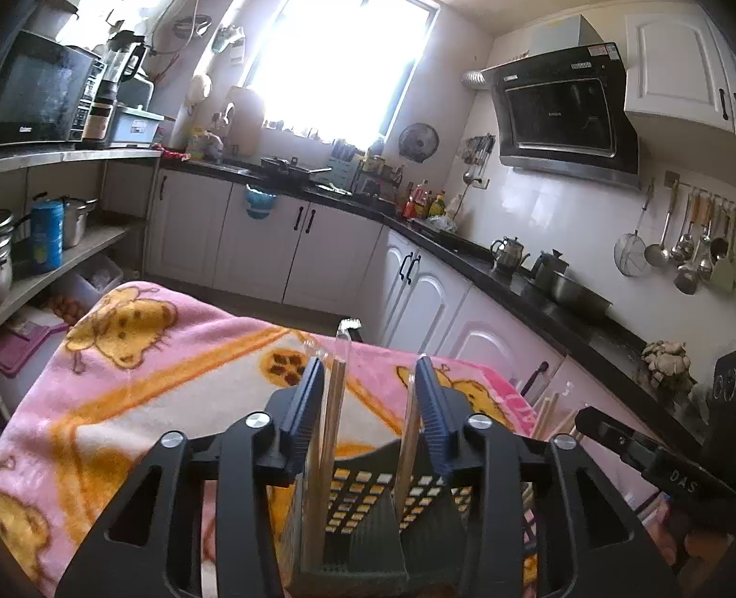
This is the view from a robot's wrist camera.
For this image, determine the depth of the dark perforated plastic utensil basket at x=364, y=507.
A) 35.1 cm B) 17.4 cm
-> B
From the camera, how far is the pink cartoon-print blanket at x=146, y=374?
A) 49.4 cm B) 27.1 cm
-> B
Judging from the image, how far is point x=250, y=278 from the dark perforated plastic utensil basket at x=364, y=507?
A) 86.6 cm B) 50.9 cm C) 147.4 cm D) 29.9 cm
-> C
Point x=463, y=121 and point x=343, y=478: which is further from the camera?
A) point x=343, y=478 B) point x=463, y=121
-> B
Hey, which is nearer the camera, point x=292, y=473 or point x=187, y=292?
A) point x=187, y=292 B) point x=292, y=473
-> B
I need the actual distance from point x=187, y=292 to the pink cartoon-print blanket at x=146, y=374, not the on-screen one.
A) 76.5 cm B) 129.6 cm
-> B
Check if point x=395, y=401 is closer to camera than point x=250, y=278.
A) No B) Yes
-> B
